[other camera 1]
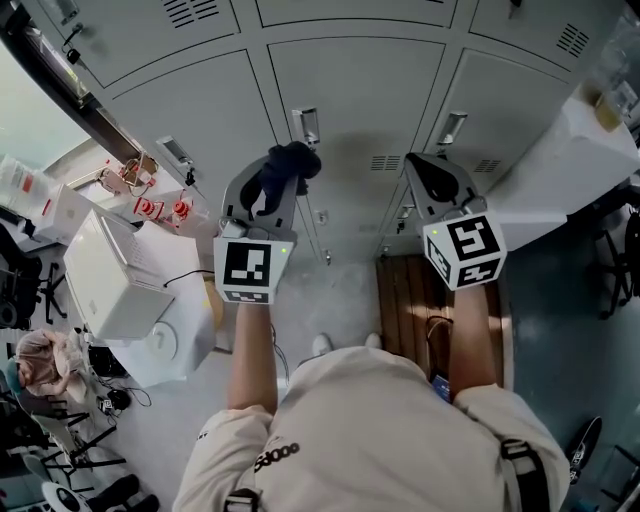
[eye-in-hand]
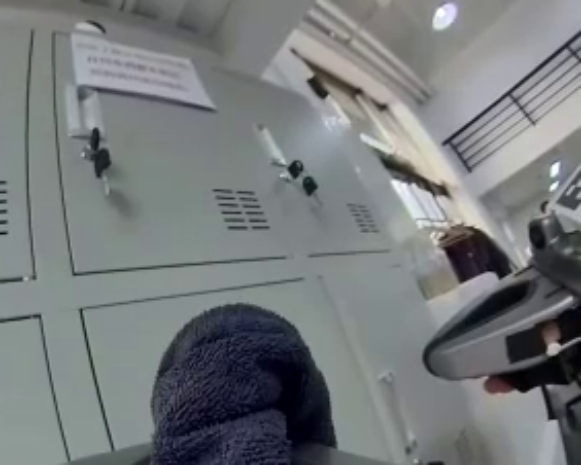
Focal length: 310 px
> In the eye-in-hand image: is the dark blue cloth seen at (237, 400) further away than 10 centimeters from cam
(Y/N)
N
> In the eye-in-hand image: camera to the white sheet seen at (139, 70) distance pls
Approx. 42.7 centimeters
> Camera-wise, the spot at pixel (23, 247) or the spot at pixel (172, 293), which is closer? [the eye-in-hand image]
The spot at pixel (23, 247)
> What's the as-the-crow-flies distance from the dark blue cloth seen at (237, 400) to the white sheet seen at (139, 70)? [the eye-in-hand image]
Approx. 51.1 centimeters
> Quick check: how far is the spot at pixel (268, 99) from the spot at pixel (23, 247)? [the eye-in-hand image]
Approx. 57.0 centimeters
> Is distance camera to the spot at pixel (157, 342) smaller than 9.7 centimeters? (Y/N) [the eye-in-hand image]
N
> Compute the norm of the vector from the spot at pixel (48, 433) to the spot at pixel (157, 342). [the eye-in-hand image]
Approx. 11.0 centimeters
